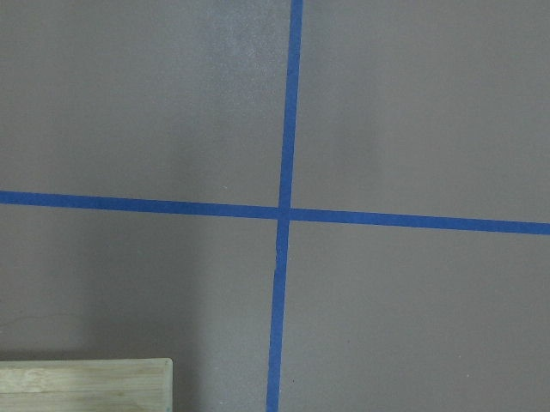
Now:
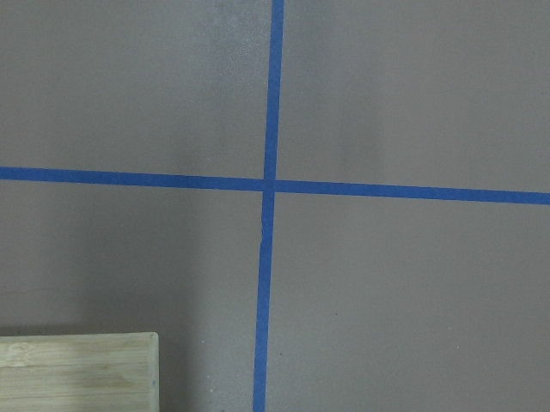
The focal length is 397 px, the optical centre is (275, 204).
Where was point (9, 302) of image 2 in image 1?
[24, 326]
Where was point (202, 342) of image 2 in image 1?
[215, 368]
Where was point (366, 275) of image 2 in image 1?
[378, 304]
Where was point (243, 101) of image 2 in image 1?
[260, 130]
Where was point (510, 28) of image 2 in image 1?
[520, 62]
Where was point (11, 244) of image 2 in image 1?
[28, 268]
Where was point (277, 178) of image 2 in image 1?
[292, 206]
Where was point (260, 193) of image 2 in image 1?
[275, 221]
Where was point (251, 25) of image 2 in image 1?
[268, 56]
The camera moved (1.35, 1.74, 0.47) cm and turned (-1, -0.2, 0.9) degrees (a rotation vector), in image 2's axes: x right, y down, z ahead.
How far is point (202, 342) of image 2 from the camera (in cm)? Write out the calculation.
In image 1: (215, 368)
Lens distortion: small
Corrected for the turn = (215, 368) rotated by (1, 0.2, -0.9) degrees = (219, 361)
Disparity in y = 361 − 342 = 19 px
Pixels from centre = 361 − 204 = 157 px
Depth = (focal length × move down − pixels from centre × move ahead) / disparity = (397 × 1.74 − 157 × 0.47) / 19 = (690.78 − 73.79) / 19 = 616.99 / 19 = 32.5 cm
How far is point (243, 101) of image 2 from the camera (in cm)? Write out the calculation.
In image 1: (260, 130)
Lens distortion: small
Corrected for the turn = (260, 130) rotated by (1, 0.2, -0.9) degrees = (260, 123)
Disparity in y = 123 − 101 = 22 px
Pixels from centre = 123 − 204 = -81 px
Depth = (focal length × move down − pixels from centre × move ahead) / disparity = (397 × 1.74 − (-81) × 0.47) / 22 = (690.78 − (-38.07)) / 22 = 728.85 / 22 = 33.1 cm
